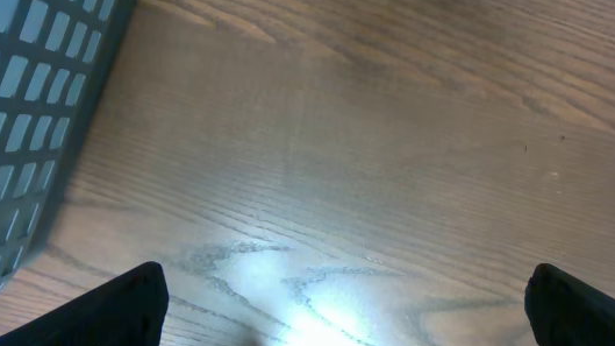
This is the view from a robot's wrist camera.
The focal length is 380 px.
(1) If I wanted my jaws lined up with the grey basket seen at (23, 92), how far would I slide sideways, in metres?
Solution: 0.209 m left
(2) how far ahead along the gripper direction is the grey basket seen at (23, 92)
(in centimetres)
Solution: 16.3 cm
